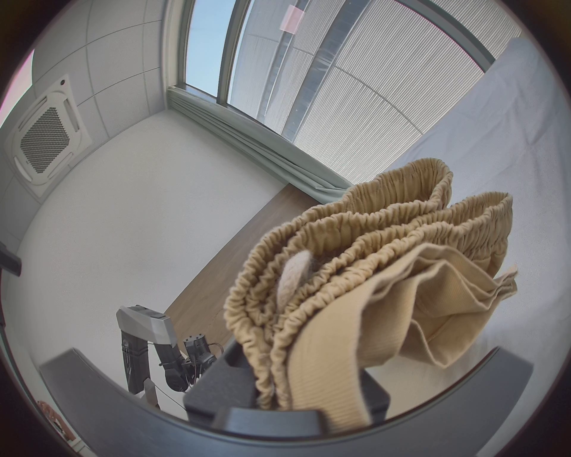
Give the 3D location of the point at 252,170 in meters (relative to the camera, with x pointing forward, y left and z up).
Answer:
(1.377, 0.303, 0.544)

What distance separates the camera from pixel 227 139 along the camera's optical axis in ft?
4.38

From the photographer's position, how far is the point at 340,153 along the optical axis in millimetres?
1050

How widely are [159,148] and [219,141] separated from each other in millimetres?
636

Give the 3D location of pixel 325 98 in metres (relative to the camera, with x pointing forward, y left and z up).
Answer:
(0.848, -0.285, 0.906)

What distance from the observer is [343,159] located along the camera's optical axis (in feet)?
3.51

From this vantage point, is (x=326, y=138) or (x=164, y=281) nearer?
(x=164, y=281)

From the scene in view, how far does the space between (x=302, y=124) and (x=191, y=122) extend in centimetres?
141.3

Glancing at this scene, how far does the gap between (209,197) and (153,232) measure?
19.42 inches

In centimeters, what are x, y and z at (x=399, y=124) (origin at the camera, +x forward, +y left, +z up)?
(70.5, -71.5, 65.1)

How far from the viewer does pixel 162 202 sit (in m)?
0.99

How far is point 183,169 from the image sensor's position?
1.17m

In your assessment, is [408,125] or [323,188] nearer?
[408,125]

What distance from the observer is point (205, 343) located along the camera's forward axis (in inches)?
11.13

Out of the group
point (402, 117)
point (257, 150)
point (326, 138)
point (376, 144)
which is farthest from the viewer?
point (257, 150)

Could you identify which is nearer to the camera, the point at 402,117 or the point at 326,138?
the point at 402,117

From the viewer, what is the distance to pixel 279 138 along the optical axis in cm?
112.1

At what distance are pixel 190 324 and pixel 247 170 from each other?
1.28m

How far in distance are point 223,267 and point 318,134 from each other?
3.819ft

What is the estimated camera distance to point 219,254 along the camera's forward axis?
95.7cm

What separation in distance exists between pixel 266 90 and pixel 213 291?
5.157 ft

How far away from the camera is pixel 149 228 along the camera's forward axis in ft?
2.89

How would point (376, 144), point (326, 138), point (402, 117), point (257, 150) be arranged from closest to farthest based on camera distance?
point (402, 117), point (376, 144), point (326, 138), point (257, 150)
